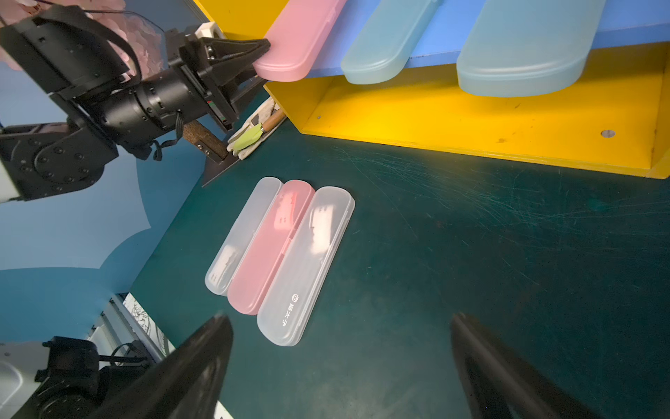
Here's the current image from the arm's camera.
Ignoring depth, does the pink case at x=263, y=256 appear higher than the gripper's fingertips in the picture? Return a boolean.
true
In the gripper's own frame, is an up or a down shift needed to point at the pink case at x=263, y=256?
down
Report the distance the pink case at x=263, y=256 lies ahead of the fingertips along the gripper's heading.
~24.4cm
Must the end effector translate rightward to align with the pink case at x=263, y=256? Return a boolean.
false
